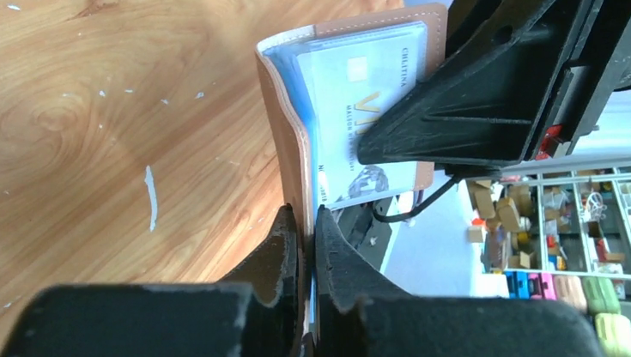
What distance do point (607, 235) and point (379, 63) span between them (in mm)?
5015

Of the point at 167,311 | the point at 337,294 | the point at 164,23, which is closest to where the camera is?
the point at 167,311

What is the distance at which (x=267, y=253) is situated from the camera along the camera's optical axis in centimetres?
9.5

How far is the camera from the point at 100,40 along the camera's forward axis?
0.579 ft

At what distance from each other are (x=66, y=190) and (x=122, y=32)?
3.37 inches

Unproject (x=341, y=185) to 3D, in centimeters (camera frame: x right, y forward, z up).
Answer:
(1.3, 18.8, -0.4)

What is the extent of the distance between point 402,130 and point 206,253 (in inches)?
5.25

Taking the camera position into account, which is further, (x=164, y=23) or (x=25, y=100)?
(x=164, y=23)

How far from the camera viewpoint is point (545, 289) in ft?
12.46

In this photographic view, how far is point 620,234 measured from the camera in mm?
3973

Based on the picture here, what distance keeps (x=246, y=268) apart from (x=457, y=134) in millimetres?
133

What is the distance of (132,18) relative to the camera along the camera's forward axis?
192 mm

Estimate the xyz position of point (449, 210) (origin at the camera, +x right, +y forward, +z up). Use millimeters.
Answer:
(254, 705, -61)

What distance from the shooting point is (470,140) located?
0.18 metres

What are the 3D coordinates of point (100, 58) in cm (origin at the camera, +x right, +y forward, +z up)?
(-10.4, 17.6, 5.8)

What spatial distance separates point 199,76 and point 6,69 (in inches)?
3.92

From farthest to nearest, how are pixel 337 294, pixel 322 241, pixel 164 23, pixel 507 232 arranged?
1. pixel 507 232
2. pixel 164 23
3. pixel 322 241
4. pixel 337 294

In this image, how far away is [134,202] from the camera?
18.4cm

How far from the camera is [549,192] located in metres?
4.52

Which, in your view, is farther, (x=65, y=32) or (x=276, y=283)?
(x=65, y=32)

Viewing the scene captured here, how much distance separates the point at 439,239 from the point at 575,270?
4221mm

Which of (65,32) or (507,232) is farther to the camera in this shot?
(507,232)

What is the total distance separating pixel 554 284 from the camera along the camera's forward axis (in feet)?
12.39
